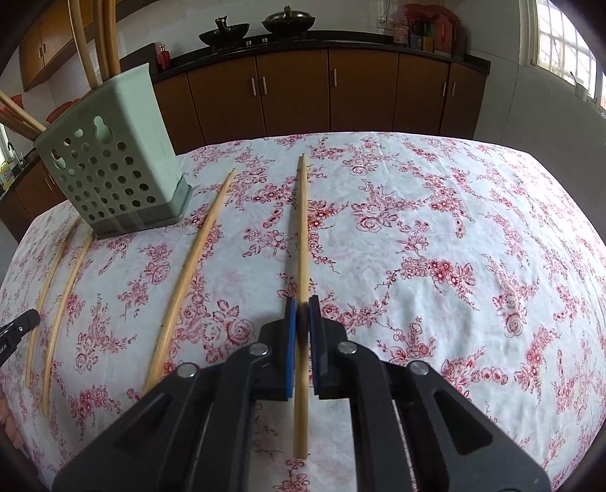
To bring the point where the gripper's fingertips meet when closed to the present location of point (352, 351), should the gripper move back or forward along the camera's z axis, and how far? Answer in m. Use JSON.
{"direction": "back", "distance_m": 0.053}

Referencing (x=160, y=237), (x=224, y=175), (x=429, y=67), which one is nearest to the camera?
(x=160, y=237)

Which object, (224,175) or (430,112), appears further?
(430,112)

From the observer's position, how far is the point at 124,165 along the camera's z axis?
0.136m

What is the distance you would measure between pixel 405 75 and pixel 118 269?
1510 millimetres

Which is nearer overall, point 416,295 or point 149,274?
point 416,295

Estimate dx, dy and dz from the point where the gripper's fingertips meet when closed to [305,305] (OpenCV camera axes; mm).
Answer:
(1, -4, -3)

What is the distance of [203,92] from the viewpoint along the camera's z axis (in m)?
0.963

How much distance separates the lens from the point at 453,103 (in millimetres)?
1090

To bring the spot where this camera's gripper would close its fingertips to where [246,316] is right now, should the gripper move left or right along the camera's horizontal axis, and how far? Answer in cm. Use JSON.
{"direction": "left", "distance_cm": 3.4}

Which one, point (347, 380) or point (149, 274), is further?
point (149, 274)

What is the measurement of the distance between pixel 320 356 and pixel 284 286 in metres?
0.071

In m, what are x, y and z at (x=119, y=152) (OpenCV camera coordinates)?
(-0.140, -0.072, 0.126)

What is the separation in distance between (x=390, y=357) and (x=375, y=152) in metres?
0.228

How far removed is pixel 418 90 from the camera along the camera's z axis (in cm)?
104.9

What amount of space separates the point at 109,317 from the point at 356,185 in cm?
24.5

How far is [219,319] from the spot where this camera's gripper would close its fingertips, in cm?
5.2

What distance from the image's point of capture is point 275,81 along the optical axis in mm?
993

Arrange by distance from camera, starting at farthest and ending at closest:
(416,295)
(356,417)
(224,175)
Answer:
(224,175), (416,295), (356,417)

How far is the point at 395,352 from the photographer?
112 millimetres

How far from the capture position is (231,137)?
3.979 feet

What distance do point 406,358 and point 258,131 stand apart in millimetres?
1362

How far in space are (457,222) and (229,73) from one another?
125.6 centimetres

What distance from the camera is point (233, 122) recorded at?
114.3cm

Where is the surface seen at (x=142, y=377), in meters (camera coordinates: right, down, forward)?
(-0.100, 0.082, 0.103)

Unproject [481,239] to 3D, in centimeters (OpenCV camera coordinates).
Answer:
(15.6, -0.6, 15.9)

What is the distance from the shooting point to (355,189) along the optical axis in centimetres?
20.6
